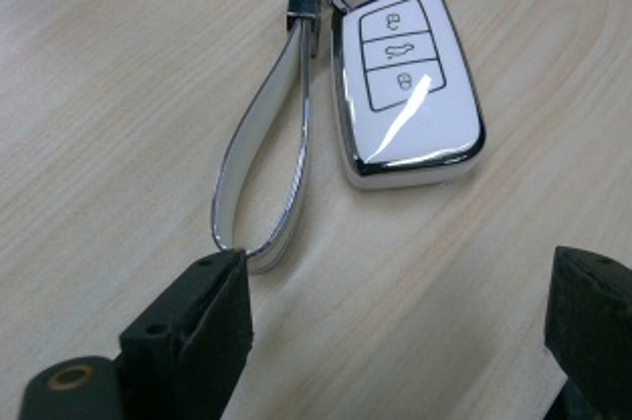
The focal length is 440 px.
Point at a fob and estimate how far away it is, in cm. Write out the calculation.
Location: (410, 126)
Edges: (337, 102), (470, 81)
Apparent span = sqrt((470 - 337)^2 + (102 - 81)^2) = 135 px
Real span: about 3.9 cm
Distance = focal length * real span / apparent span = 440 * 3.9 / 135 = 12.7 cm
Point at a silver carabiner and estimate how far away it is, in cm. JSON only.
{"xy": [227, 206], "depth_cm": 12.2}
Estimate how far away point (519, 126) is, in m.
0.140
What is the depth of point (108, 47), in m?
0.139
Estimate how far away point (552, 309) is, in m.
0.092
